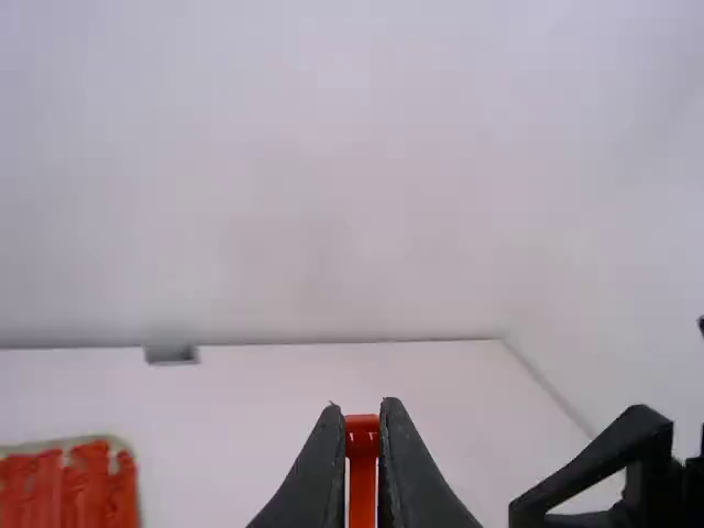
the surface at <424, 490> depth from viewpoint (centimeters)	6
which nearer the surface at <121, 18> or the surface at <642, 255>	surface at <121, 18>
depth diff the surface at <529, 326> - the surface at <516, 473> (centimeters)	35
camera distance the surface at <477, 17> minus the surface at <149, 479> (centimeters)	10
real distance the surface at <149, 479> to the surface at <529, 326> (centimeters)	89
